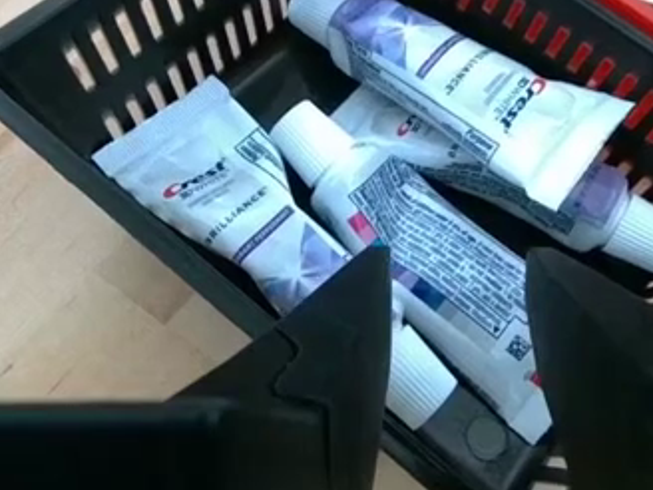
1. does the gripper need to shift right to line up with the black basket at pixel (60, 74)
No.
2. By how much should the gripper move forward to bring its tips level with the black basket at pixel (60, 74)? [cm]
4 cm.
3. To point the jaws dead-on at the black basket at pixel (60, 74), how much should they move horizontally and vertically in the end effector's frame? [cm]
8 cm to the left and 3 cm up.
